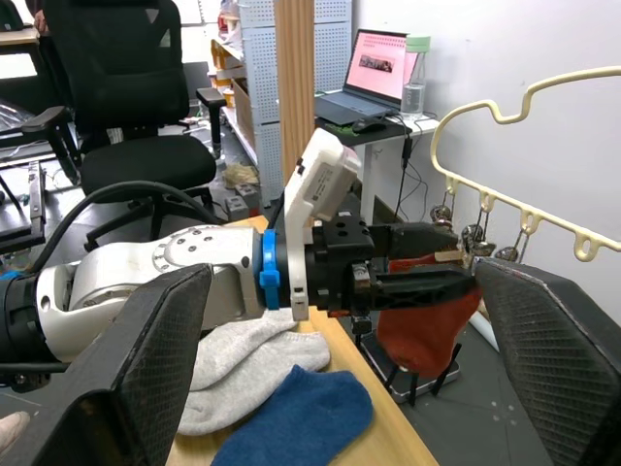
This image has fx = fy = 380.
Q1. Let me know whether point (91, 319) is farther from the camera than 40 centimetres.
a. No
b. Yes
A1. a

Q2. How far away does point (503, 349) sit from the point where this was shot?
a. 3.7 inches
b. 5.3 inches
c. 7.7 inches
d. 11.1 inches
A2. a

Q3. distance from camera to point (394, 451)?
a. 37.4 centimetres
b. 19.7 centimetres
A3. a

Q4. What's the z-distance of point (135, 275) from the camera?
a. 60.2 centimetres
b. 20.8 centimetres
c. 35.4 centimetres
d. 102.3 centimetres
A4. b

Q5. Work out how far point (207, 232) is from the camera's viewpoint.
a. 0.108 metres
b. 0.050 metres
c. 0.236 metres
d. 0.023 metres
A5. c

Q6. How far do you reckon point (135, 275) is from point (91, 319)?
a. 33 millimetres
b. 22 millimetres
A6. a

